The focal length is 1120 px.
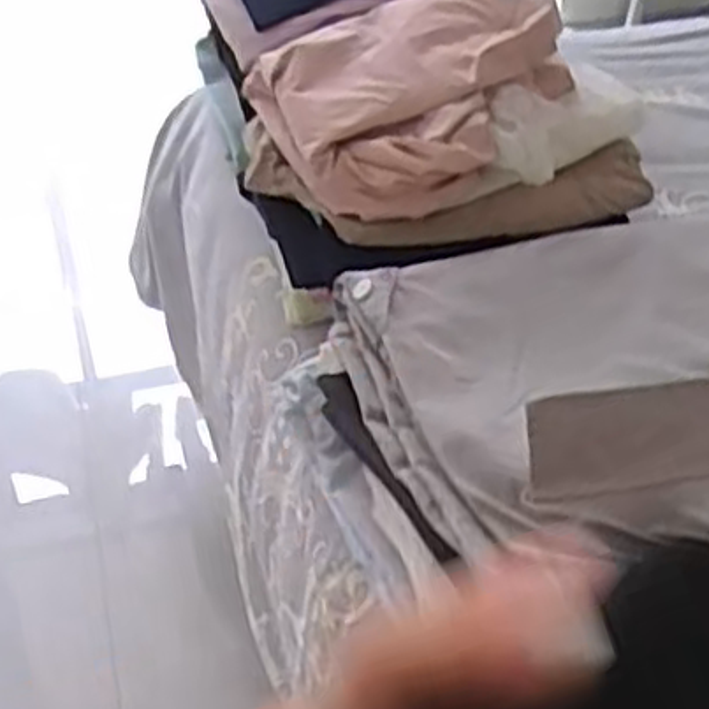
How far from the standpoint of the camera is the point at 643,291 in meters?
0.71

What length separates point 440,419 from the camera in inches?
24.90

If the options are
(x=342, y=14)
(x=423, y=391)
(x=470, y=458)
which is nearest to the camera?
(x=470, y=458)

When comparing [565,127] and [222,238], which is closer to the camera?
[565,127]

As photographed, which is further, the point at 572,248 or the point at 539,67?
the point at 539,67

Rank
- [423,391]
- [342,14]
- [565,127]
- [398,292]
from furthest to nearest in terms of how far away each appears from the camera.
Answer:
[342,14] → [565,127] → [398,292] → [423,391]

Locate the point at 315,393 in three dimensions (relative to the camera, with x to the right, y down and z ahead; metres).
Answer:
(-0.026, 0.027, 0.768)

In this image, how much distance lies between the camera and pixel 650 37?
4.274 ft

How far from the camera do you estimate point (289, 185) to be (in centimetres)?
86.1

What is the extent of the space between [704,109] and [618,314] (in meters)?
0.55

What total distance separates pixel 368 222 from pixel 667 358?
250 mm

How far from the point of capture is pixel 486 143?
0.79 metres

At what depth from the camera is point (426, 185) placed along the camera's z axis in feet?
2.59

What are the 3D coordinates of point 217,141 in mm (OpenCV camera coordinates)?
(-135, -210, 1115)

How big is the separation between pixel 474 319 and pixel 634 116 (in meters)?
0.26

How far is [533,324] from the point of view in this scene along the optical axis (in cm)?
70.6

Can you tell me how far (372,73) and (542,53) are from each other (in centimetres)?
13.0

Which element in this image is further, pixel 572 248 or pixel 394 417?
pixel 572 248

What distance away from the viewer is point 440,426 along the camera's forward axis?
630mm

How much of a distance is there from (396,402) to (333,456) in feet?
0.36

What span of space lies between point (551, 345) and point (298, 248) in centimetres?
24.0

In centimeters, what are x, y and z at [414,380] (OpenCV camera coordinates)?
(3.5, 1.6, 65.9)

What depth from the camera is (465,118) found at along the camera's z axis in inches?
31.67
